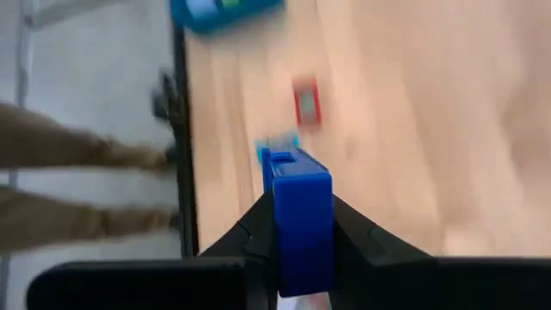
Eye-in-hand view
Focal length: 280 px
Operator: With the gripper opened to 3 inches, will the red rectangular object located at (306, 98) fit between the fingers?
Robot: yes
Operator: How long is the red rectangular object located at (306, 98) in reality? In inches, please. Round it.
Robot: It comes to about 3 inches.
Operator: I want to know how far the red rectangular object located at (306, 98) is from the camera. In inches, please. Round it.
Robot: It's roughly 17 inches from the lens.
